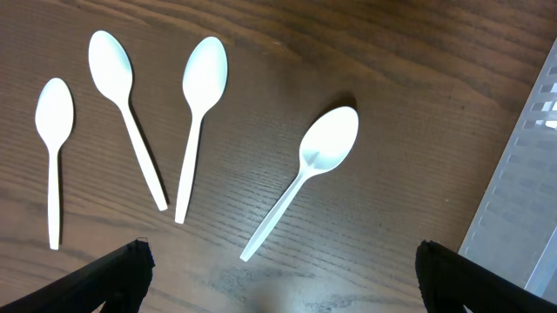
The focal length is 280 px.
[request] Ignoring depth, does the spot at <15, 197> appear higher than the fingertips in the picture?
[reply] yes
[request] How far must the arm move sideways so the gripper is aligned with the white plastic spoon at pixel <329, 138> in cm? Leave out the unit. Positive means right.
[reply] +3.9
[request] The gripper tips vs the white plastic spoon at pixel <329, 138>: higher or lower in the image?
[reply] lower
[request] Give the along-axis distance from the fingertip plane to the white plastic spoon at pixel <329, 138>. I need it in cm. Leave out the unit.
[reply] 14.1
